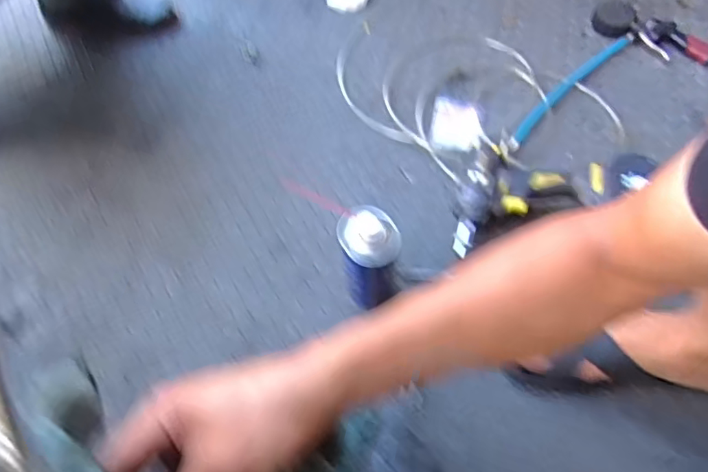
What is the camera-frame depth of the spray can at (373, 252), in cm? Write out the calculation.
Edges: (358, 206), (381, 305)
Actual size across the line of sight ~ 12.5 cm
Apparent size = sqrt((381 - 358)**2 + (305 - 206)**2) = 102 px
Focal length ~ 520 px
Depth = focal length * actual size / apparent size = 520 * 12.5 / 102 = 63.7 cm
